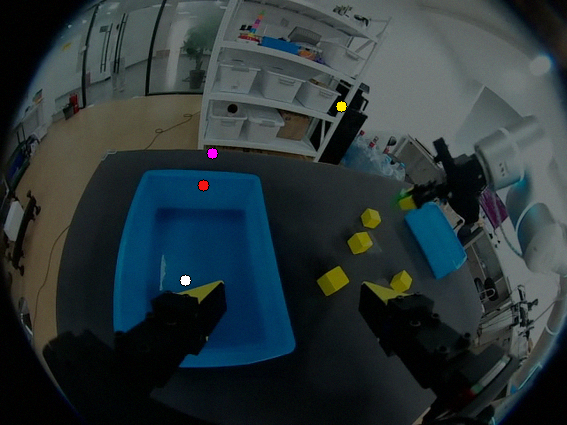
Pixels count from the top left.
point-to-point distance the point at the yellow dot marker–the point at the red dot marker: 155.7 centimeters.
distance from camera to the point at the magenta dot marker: 35.9 centimeters.
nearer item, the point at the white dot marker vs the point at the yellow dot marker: The point at the white dot marker.
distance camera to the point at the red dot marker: 23.7 centimeters.
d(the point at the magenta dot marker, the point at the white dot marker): 27.1 centimeters.
